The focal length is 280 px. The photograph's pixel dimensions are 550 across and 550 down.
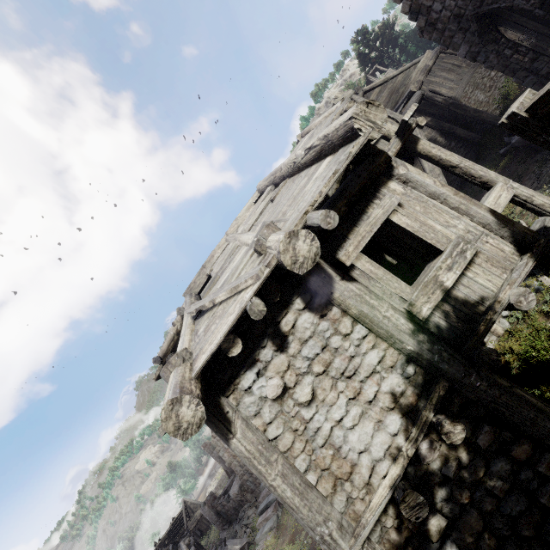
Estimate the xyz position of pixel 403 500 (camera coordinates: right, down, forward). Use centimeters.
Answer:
(151, 265, 323)

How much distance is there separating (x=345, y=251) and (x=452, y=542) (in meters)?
3.90

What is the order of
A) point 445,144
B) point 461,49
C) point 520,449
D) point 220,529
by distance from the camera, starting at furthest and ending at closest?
point 220,529, point 445,144, point 461,49, point 520,449

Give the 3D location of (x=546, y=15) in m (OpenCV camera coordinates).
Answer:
(8.65, -8.24, 8.74)

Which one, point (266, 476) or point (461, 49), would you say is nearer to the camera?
point (266, 476)

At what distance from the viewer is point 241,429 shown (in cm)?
388

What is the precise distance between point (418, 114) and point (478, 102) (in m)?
3.57

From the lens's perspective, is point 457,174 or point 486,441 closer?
point 486,441

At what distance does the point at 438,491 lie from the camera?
3.47 meters

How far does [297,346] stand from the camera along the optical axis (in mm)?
4117

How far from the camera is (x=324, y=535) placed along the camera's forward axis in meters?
3.47

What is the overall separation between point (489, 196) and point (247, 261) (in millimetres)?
6001

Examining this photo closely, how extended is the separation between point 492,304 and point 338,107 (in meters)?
6.30

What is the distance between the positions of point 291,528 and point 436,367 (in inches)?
736

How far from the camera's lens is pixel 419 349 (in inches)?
146

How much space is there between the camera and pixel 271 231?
431cm

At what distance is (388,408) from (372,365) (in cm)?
58

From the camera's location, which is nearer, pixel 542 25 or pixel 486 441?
pixel 486 441

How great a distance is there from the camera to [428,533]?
334cm

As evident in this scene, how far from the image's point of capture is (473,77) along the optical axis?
56.1 feet

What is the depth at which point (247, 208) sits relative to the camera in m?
9.58

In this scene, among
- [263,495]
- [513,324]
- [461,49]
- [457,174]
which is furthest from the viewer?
[263,495]

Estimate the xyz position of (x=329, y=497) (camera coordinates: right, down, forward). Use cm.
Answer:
(72, 294, 364)
